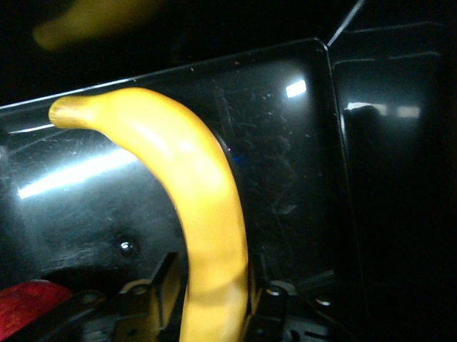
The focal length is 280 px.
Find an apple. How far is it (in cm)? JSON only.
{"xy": [28, 307], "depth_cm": 14.7}
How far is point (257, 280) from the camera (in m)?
0.13
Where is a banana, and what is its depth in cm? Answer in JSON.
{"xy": [193, 178], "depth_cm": 12.8}
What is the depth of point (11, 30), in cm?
10.8
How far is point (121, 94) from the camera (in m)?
0.14
